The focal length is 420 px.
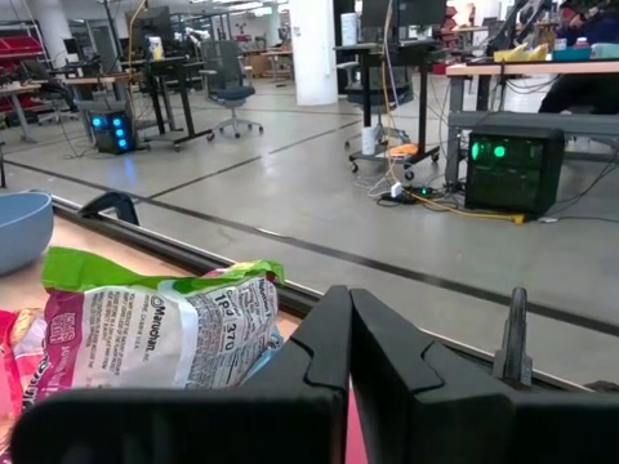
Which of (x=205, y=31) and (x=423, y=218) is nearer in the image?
(x=423, y=218)

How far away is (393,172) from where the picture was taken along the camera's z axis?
3.294 metres

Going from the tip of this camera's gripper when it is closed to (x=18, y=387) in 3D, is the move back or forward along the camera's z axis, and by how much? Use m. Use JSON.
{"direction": "forward", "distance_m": 0.102}

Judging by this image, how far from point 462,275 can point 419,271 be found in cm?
20.3

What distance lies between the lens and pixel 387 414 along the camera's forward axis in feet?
0.228

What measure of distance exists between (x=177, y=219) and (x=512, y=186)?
2213 mm

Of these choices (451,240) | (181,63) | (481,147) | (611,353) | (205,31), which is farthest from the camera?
(205,31)

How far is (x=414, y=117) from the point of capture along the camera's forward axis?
4213 millimetres

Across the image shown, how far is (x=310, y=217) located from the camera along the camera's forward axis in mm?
2823

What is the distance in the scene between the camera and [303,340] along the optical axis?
73 mm

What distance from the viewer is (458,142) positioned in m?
2.873

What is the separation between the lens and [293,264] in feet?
7.453

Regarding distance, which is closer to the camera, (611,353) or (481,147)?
(611,353)

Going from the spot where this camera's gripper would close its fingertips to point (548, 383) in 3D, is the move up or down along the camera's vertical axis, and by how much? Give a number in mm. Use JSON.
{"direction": "down", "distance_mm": 77}

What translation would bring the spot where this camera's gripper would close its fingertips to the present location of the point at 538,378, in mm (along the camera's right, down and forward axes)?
(136, 75, 157)

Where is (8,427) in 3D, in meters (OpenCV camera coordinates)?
(-0.162, 0.105, 0.224)

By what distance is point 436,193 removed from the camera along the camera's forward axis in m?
2.945

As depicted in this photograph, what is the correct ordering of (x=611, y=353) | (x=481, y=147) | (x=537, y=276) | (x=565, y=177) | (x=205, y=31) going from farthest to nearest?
1. (x=205, y=31)
2. (x=565, y=177)
3. (x=481, y=147)
4. (x=537, y=276)
5. (x=611, y=353)

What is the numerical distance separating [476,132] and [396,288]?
3.929 feet

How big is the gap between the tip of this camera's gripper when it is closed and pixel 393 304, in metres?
1.833

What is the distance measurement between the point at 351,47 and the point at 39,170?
140.34 inches

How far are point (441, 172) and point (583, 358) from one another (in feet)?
6.898

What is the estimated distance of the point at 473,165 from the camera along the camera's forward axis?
2.633m

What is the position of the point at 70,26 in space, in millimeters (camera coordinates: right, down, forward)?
(-2933, -2524, 5114)

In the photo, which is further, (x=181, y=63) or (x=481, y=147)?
(x=181, y=63)

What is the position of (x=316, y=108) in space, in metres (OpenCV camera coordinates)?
(0.105, -1.794, 6.110)

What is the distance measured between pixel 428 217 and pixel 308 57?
13.701 ft
